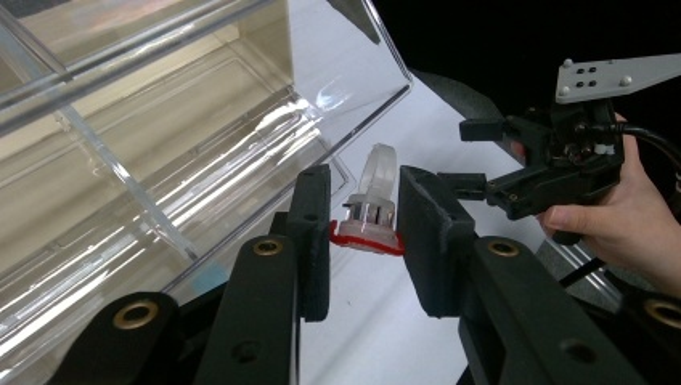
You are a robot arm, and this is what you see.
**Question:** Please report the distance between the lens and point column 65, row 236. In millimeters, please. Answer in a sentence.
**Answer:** From the lens, point column 65, row 236 is about 179 mm away.

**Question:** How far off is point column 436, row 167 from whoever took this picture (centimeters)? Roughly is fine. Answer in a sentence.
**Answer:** Point column 436, row 167 appears at a camera distance of 41 cm.

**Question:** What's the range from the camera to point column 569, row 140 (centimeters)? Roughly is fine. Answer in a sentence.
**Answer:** Looking through the camera, point column 569, row 140 is about 26 cm away.

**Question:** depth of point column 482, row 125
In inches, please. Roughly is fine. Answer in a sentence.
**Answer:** From where the picture was taken, point column 482, row 125 is about 14 in away.

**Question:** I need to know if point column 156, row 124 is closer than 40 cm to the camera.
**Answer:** Yes.

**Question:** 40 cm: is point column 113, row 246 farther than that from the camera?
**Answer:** No.

